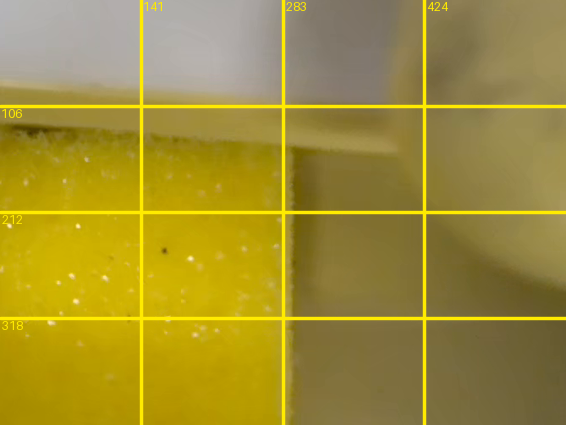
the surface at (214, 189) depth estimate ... 12.2 cm.
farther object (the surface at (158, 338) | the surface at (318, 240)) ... The surface at (318, 240).
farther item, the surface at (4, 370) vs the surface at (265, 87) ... The surface at (4, 370).
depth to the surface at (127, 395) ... 10.6 cm.
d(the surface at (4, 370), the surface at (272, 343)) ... 5.4 cm.
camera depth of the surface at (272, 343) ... 11.7 cm.
